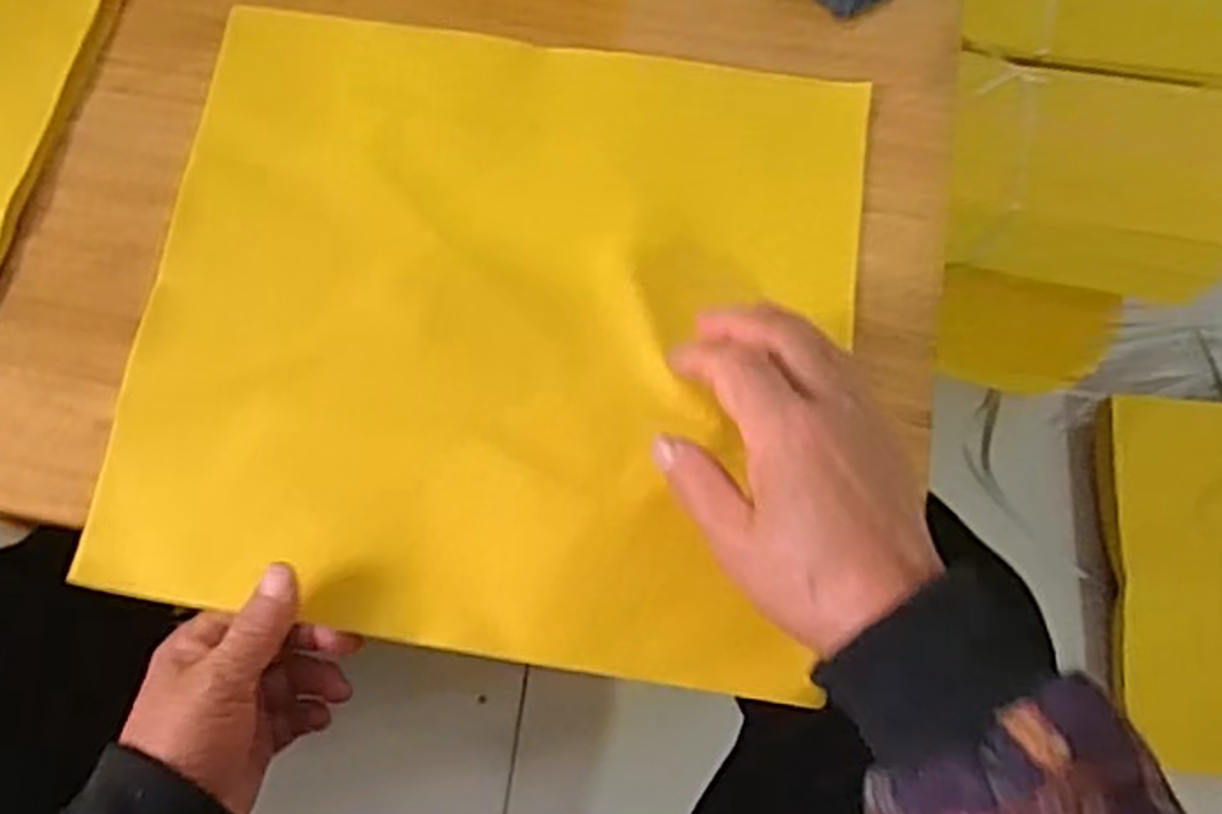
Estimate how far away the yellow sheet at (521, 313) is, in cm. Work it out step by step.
Opposite edges: (167, 244), (851, 339)
Physical span: about 31.3 cm
Span in pixels = sqrt((851 - 167)^2 + (339 - 244)^2) = 691 px
Focal length: about 980 px
Distance from the camera = focal length * physical span / span in pixels = 980 * 31.3 / 691 = 44.4 cm
